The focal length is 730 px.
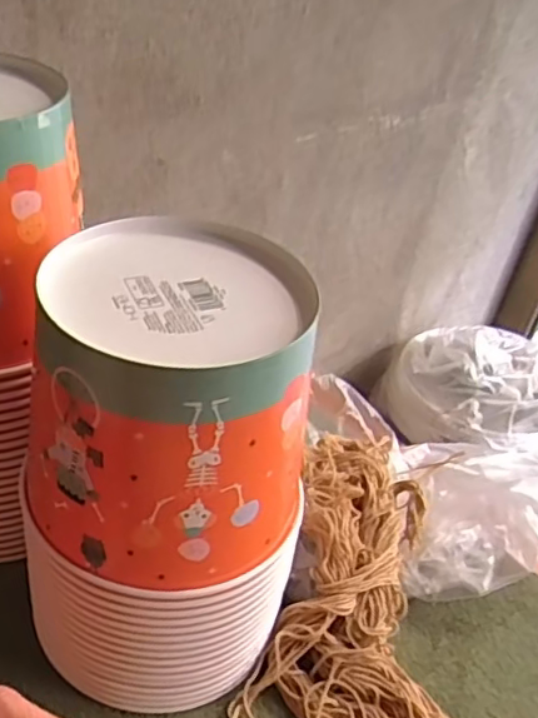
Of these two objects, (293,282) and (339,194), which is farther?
(339,194)

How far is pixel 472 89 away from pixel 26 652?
1081 millimetres

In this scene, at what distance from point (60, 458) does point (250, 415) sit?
95 millimetres

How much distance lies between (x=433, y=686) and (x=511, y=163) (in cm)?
116.8

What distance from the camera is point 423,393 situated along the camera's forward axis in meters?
1.30

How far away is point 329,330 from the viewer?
1355 millimetres

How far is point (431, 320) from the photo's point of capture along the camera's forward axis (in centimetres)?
151.2

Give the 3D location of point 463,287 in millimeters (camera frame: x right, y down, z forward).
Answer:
(377, -132, 1557)

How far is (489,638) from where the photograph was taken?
508mm

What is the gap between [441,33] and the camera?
1.12m

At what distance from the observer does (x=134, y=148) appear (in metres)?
0.87

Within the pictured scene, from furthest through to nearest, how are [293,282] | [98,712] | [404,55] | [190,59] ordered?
[404,55]
[190,59]
[98,712]
[293,282]

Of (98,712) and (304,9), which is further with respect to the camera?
(304,9)

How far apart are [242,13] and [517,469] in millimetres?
596

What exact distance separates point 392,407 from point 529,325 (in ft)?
1.48

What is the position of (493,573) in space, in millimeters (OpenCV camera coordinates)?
(155, 153, 524)

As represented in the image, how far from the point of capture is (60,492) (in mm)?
350

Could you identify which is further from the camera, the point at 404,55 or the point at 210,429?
the point at 404,55

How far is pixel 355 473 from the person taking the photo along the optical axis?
21.86 inches

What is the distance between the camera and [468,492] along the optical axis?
0.57 m

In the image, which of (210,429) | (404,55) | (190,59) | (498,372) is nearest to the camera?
(210,429)

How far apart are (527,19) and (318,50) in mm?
434

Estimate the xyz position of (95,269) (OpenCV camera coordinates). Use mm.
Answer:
(-85, -42, 359)
